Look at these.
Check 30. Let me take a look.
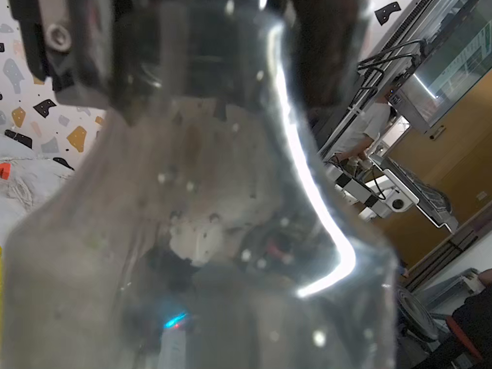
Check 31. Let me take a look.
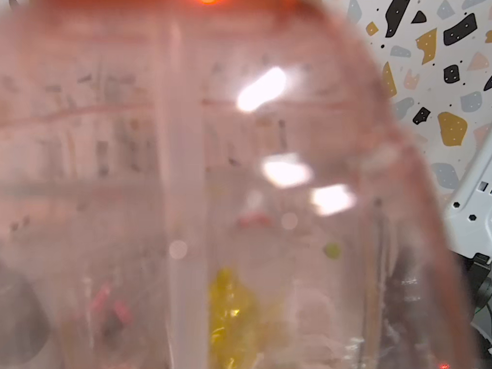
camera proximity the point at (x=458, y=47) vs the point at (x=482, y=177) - The point at (x=482, y=177).
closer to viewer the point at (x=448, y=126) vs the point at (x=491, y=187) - The point at (x=491, y=187).
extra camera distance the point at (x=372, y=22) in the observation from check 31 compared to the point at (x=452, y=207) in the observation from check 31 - 0.26 metres.
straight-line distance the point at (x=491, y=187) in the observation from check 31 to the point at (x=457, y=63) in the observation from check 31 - 0.33 metres.
